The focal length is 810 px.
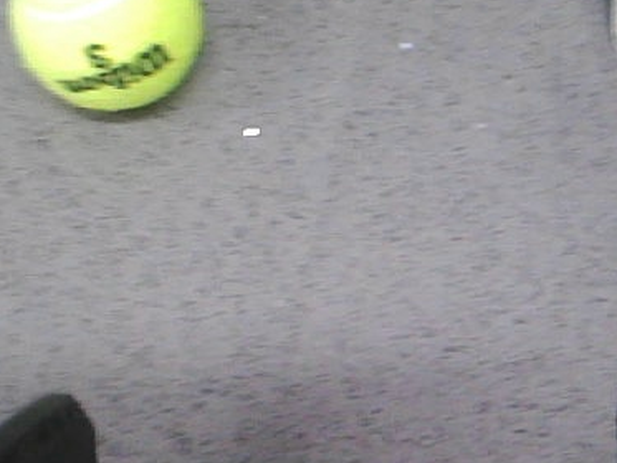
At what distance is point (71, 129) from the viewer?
33.5 centimetres

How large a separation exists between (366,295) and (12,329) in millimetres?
130

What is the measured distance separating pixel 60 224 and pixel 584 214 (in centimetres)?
21.5

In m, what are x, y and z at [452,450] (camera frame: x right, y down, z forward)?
(0.053, 0.081, 0.294)

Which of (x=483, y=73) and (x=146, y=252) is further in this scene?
(x=483, y=73)

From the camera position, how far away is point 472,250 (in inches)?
13.00

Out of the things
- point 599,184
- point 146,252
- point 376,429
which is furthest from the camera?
point 599,184

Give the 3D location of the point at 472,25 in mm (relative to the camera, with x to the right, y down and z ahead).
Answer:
(77, -97, 382)

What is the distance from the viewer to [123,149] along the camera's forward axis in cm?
33.4

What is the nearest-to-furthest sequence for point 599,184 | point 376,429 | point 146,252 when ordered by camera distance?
point 376,429
point 146,252
point 599,184

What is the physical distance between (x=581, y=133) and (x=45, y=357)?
243 millimetres

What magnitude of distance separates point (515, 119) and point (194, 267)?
0.16 m

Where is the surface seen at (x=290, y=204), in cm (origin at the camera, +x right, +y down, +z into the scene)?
(-0.7, -1.1, 33.1)

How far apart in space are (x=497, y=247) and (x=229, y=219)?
0.362 feet

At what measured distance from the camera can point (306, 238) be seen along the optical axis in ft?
1.07

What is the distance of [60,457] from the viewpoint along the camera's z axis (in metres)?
0.10

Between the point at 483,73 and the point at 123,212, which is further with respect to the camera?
the point at 483,73

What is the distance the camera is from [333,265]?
321mm

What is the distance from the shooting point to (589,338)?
1.044ft

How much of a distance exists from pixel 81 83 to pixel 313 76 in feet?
0.34

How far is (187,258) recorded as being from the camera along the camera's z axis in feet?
1.04

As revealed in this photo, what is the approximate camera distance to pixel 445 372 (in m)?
0.31

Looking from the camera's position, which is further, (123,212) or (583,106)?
(583,106)
